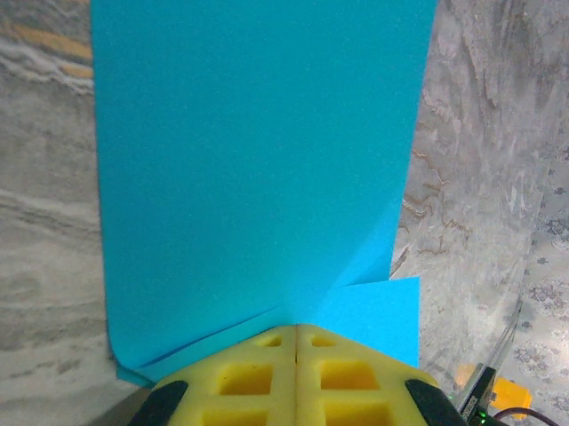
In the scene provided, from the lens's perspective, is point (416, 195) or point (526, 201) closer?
point (416, 195)

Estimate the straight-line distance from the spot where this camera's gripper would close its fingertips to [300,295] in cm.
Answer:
1.3

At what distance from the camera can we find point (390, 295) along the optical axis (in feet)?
0.38

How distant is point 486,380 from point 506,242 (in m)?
0.18

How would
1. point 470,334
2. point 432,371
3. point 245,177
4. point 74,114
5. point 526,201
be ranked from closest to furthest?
point 74,114 → point 245,177 → point 432,371 → point 470,334 → point 526,201

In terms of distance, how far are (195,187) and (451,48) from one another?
0.416ft

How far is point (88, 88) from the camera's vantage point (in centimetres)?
4.8

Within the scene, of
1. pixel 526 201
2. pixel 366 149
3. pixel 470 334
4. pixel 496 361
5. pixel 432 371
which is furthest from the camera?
pixel 496 361

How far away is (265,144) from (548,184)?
2.015 feet

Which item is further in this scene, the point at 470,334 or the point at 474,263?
the point at 470,334

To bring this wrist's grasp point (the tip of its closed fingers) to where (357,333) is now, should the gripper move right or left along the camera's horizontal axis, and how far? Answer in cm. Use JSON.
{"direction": "right", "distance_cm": 2.1}

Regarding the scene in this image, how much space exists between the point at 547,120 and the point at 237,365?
1.423ft

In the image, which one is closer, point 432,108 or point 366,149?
point 366,149

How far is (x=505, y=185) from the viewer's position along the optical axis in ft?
0.90

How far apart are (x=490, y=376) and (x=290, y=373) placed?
458 millimetres

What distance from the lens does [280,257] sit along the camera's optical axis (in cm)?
8.5

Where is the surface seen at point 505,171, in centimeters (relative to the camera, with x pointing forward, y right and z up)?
(26.4, 16.5, 3.2)

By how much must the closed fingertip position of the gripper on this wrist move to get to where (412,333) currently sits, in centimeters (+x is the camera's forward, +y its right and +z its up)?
(3.0, 4.2, -0.7)

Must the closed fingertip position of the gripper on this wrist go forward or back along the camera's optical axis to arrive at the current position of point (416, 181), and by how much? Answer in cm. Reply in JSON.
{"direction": "forward", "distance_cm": 4.7}

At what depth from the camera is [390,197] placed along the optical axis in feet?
0.40

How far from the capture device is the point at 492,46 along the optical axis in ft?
0.59

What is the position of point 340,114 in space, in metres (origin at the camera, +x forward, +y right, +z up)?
(0.092, 0.013, 0.026)

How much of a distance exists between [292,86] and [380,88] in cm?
3.8

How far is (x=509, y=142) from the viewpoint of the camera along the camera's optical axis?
256 millimetres

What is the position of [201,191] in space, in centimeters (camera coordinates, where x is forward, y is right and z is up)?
(6.5, -1.6, 0.4)

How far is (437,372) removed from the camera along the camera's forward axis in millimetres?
238

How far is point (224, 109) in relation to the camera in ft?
0.21
